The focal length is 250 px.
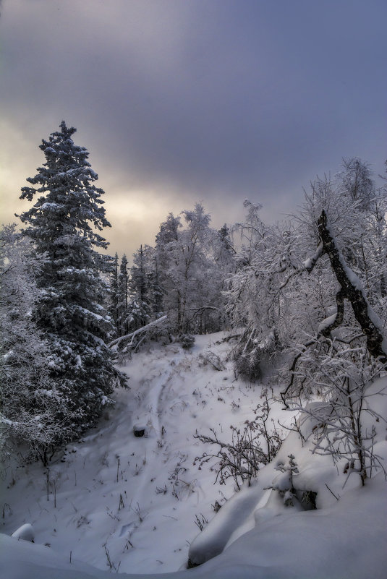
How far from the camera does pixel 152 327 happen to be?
1712 centimetres

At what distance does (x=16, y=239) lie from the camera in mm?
6980

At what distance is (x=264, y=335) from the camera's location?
4.80m

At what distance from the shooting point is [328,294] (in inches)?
222

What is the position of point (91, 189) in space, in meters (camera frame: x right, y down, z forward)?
(-3.95, -3.90, 9.85)

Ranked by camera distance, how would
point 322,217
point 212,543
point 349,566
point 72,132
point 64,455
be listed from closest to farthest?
point 349,566, point 212,543, point 322,217, point 64,455, point 72,132

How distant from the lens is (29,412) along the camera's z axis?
7355mm

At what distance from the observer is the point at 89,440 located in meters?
9.03

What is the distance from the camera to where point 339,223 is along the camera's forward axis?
13.1ft

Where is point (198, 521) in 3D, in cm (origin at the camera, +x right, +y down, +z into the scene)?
(9, 393, 430)

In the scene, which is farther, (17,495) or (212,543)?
(17,495)

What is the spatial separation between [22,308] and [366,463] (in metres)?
8.04

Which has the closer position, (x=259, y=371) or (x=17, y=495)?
(x=17, y=495)

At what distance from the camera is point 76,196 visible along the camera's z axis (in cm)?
919

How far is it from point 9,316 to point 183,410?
718cm

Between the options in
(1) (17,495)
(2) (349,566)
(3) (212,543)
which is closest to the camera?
(2) (349,566)

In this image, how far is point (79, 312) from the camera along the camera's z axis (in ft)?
29.7

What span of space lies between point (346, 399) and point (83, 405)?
7.99 m

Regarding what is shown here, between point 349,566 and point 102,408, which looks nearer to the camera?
point 349,566

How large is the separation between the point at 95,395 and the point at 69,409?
3.15ft

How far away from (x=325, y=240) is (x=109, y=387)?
359 inches

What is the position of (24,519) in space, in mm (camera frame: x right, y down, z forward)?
(-4059, 5540, 6125)

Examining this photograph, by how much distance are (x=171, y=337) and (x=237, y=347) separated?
7353 mm
